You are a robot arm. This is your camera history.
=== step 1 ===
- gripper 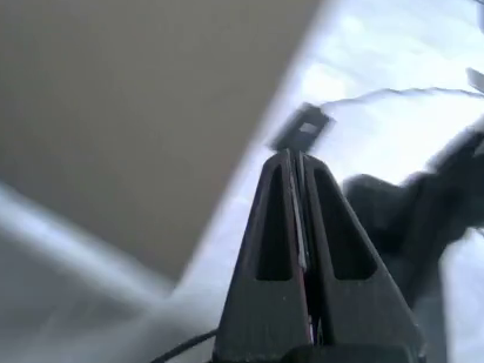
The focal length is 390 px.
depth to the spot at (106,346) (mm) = 692
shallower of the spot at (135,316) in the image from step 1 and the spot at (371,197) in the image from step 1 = spot at (371,197) in the image from step 1
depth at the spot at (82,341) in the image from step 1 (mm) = 683
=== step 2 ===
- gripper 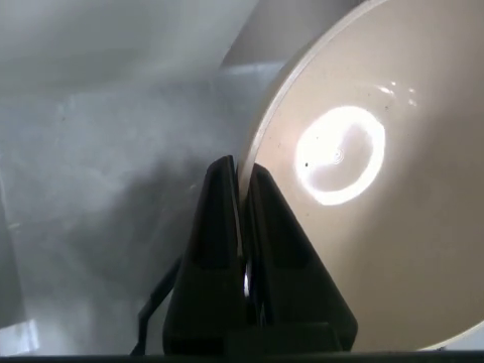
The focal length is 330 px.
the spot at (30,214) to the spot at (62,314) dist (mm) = 216
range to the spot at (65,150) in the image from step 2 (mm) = 608
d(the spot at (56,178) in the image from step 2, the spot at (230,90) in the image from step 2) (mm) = 395
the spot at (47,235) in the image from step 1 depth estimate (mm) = 747
